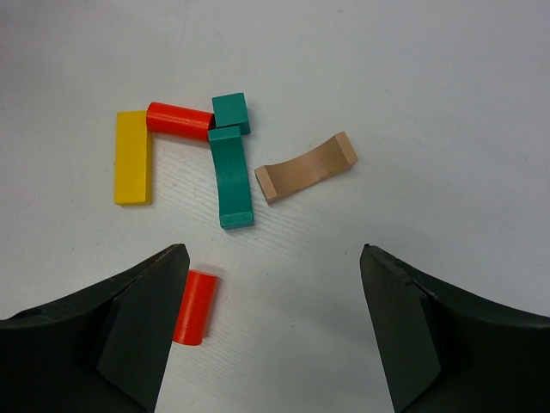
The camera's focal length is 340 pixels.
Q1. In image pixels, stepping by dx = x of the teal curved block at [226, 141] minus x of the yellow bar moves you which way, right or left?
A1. right

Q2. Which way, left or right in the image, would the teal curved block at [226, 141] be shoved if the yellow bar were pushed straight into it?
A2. right

